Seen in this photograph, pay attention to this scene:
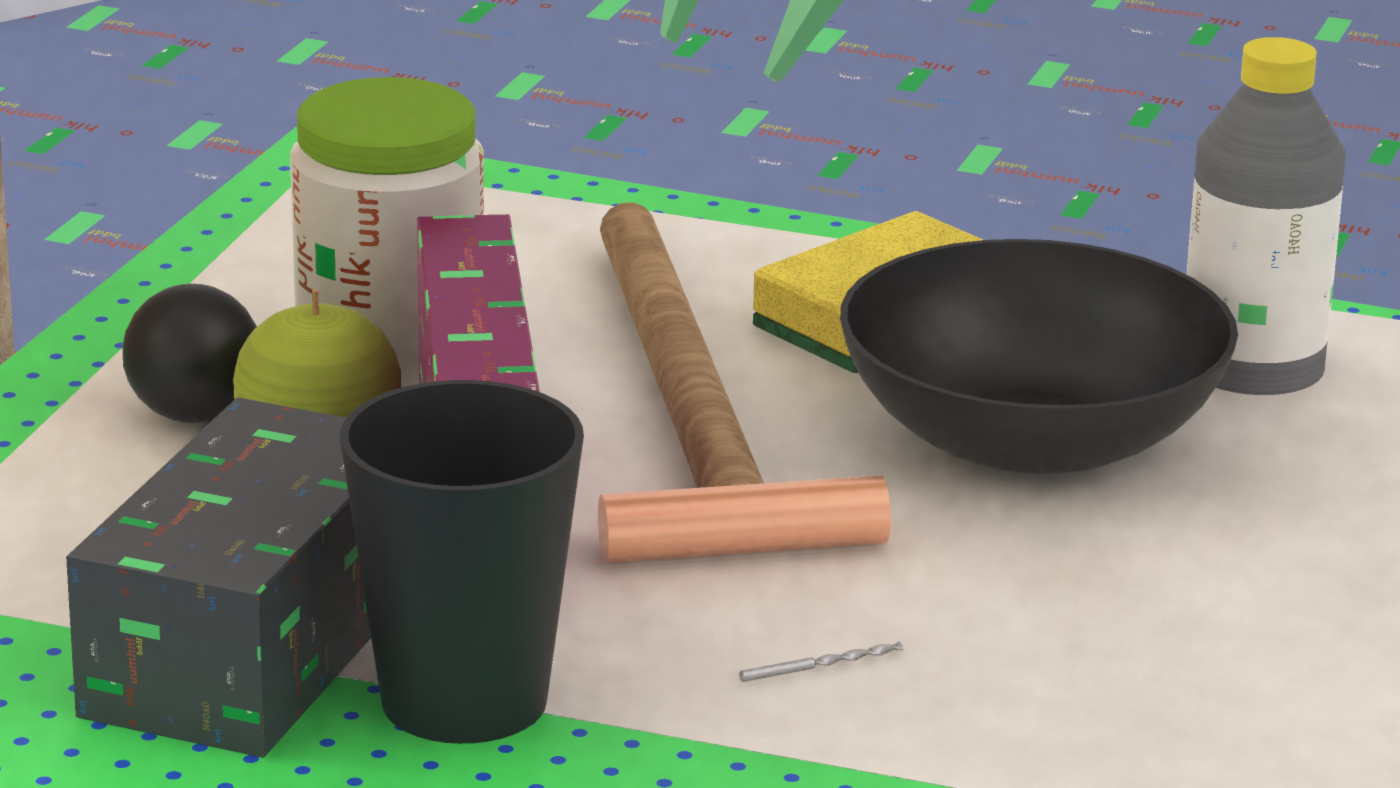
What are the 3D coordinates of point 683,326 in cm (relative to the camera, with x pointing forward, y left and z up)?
(166.2, 0.7, 2.8)

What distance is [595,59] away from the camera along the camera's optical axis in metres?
4.45

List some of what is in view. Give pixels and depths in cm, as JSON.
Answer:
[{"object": "bowl", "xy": [1037, 350], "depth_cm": 167.9}, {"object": "box", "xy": [222, 585], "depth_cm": 137.2}]

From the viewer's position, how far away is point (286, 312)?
5.204 feet

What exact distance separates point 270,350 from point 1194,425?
383 mm

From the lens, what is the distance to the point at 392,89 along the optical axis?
165.6 cm

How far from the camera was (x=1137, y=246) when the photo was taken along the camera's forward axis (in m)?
4.02

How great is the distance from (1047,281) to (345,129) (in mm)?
305

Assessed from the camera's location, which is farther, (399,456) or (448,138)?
(448,138)

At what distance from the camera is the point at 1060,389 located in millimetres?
1663

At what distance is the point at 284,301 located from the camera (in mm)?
1737

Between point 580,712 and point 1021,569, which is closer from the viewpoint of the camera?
point 580,712

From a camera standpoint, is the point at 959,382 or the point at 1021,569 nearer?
the point at 1021,569

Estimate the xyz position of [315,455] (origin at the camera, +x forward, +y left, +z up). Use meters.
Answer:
(1.461, 0.141, -0.023)

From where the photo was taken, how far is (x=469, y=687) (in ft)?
4.58

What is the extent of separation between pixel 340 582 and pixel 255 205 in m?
0.43

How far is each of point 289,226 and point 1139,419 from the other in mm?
448

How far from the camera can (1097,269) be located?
5.508 feet
